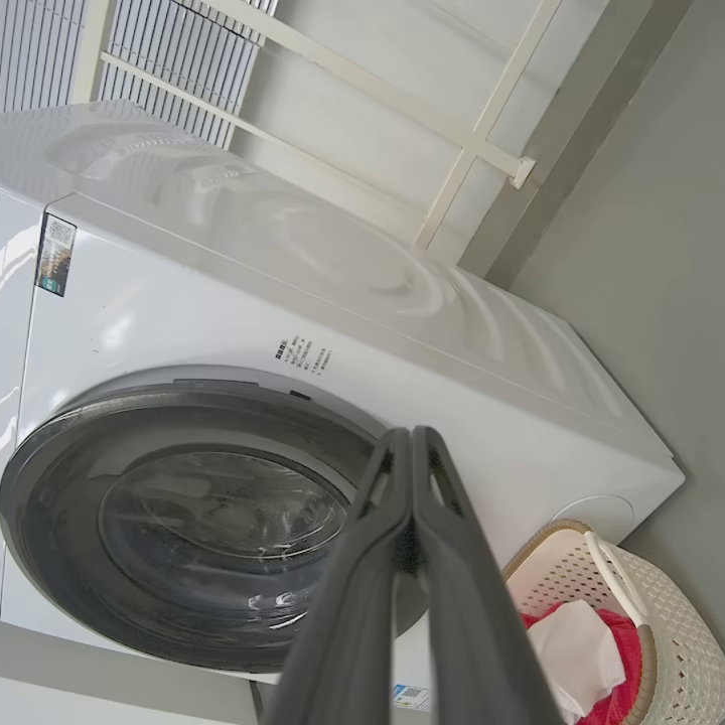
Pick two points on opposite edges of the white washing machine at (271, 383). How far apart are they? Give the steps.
Actual span ≈ 65.2 cm
Endpoints: (214, 668), (309, 194)
Span in pixels = √((309 - 214)² + (668 - 194)²) = 483 px
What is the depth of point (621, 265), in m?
0.850
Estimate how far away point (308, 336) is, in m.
0.442
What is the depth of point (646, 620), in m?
0.399
